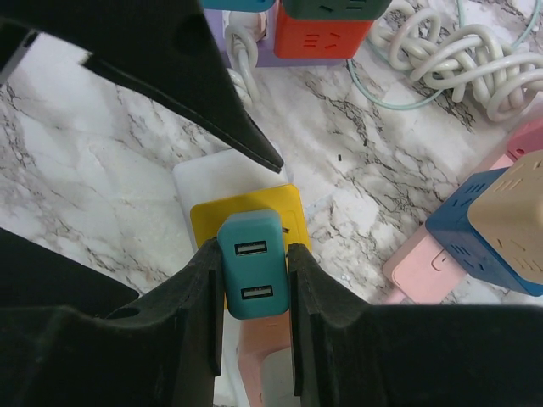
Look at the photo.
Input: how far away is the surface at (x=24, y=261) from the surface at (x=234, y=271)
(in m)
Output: 0.080 metres.
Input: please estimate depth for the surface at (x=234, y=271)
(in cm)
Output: 13.0 centimetres.
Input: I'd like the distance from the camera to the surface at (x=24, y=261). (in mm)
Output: 126 millimetres.
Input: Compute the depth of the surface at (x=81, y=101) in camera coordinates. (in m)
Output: 0.273 metres.
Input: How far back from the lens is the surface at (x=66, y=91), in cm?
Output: 27.3 centimetres.
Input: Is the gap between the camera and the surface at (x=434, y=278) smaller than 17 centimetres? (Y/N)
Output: N.
